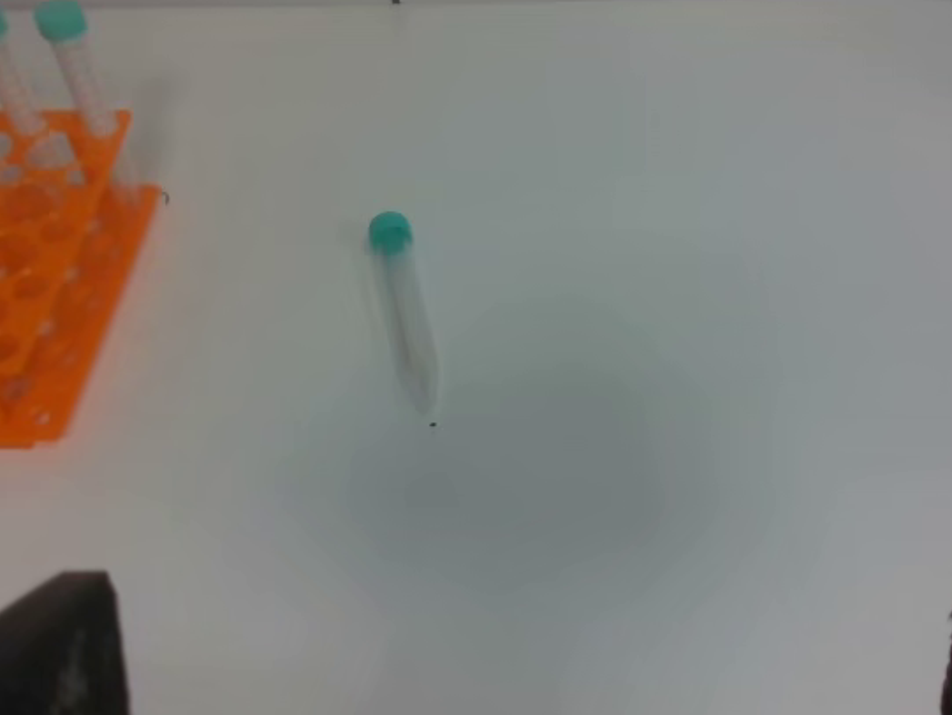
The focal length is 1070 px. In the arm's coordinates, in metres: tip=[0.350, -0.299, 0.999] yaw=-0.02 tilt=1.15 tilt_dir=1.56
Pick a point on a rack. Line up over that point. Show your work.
Rack: pixel (16, 298)
Going straight down, the gripper lands: below the image
Offset right in the image ≈ -0.199 m
Offset up in the image ≈ 0.276 m
Image right, in the arm's axes = (cos(yaw), sin(yaw)) = (cos(-0.02), sin(-0.02)) = (1.000, -0.020)
Image up, in the arm's axes = (-sin(yaw), cos(yaw)) = (0.020, 1.000)
Move = offset right * image right + offset up * image up = -0.199 * (1.000, -0.020) + 0.276 * (0.020, 1.000) = (-0.193, 0.280) m
Goal = tip + move = (0.350, -0.299) + (-0.193, 0.280) = (0.157, -0.019) m
Length of the move = sqrt((-0.193)^2 + 0.280^2) = 0.340 m
Lined up to begin with (within 0.02 m)? 0.340 >= 0.02, so no
